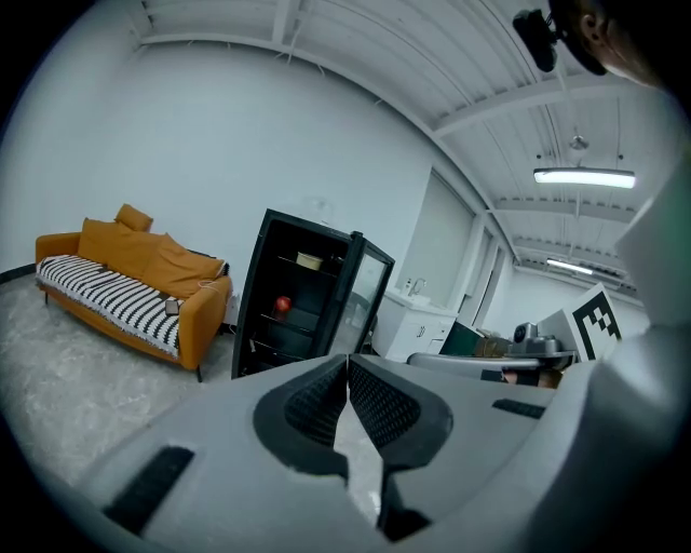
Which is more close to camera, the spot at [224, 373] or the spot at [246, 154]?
the spot at [224, 373]

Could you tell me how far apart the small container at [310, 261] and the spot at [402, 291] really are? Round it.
57 inches

